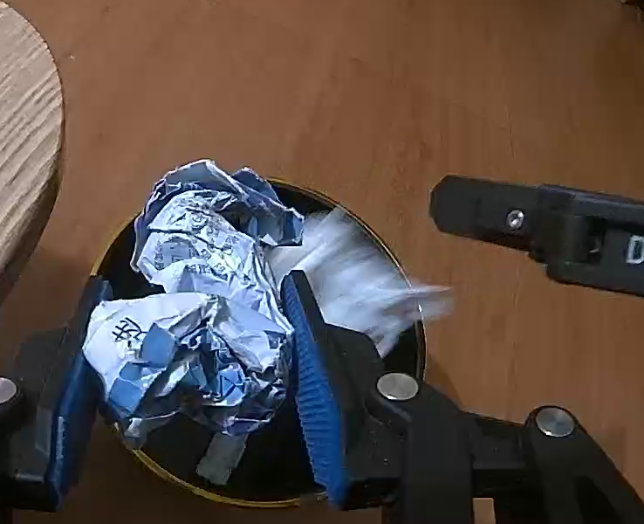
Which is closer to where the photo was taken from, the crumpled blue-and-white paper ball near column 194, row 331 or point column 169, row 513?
The crumpled blue-and-white paper ball near column 194, row 331.
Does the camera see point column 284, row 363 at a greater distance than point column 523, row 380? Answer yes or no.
No.
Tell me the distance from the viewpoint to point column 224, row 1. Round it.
0.91 m.
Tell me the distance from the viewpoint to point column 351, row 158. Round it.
0.82 m.
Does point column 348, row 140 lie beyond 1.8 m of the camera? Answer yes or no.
No.
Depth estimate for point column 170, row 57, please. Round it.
0.79 m.
